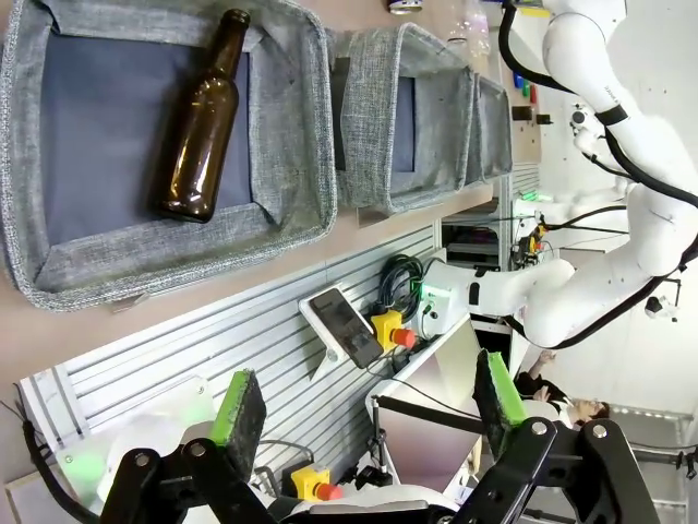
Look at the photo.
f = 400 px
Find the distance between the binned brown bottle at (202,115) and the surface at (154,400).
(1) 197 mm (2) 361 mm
(2)

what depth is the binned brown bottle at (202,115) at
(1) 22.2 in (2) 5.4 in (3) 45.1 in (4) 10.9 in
(4)

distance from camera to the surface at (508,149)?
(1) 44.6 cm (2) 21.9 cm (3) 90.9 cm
(3)

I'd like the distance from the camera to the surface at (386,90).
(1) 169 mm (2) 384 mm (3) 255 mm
(2)

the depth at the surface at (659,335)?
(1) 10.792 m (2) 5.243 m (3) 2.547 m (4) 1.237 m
(3)

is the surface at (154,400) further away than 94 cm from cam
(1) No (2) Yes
(1)

